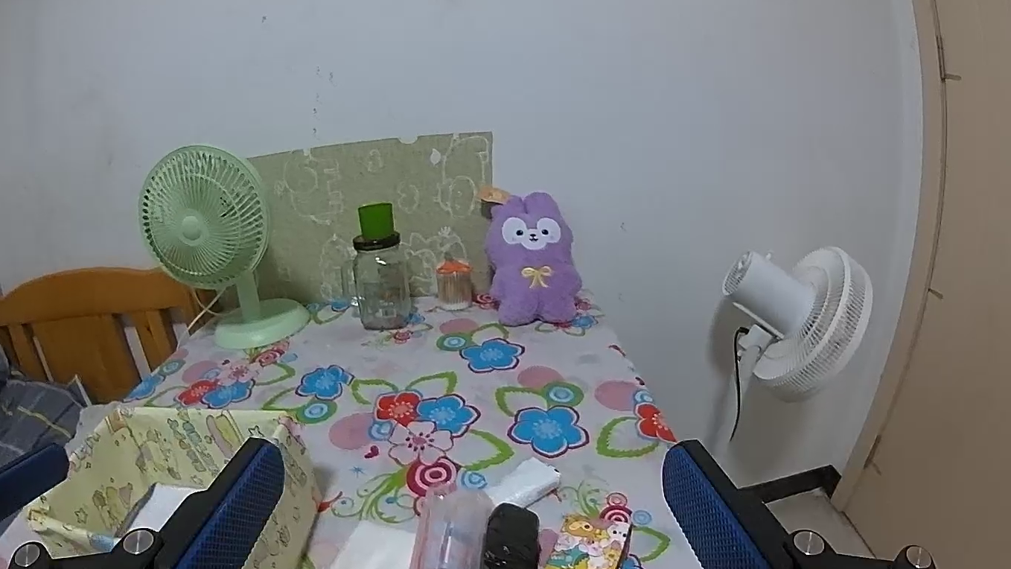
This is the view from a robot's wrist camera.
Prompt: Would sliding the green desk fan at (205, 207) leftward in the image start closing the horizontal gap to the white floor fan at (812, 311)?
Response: No

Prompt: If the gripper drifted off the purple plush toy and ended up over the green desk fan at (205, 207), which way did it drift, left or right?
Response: Left

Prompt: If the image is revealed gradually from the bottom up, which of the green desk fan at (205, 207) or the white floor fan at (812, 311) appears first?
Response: The white floor fan

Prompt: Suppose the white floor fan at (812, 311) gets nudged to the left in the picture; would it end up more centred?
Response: Yes

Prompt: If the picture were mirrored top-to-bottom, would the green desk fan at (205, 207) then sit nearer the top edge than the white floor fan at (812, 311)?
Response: No

